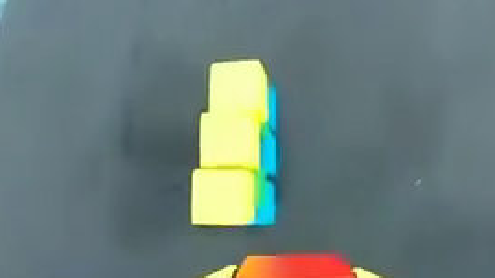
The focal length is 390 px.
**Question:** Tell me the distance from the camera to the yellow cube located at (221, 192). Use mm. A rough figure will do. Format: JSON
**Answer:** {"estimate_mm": 211}

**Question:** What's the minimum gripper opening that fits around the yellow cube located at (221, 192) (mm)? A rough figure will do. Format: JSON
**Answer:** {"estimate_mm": 36}

